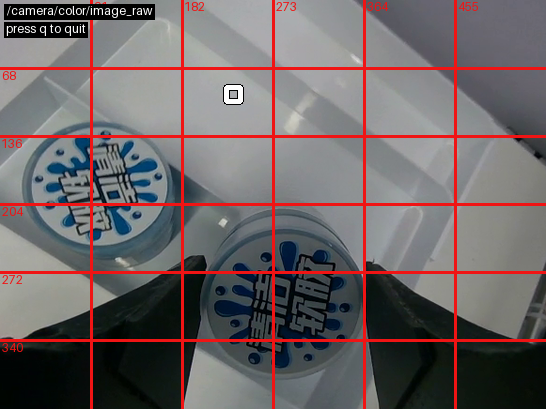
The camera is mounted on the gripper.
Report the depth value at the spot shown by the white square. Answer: about 10.8 inches
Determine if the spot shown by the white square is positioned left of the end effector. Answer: yes
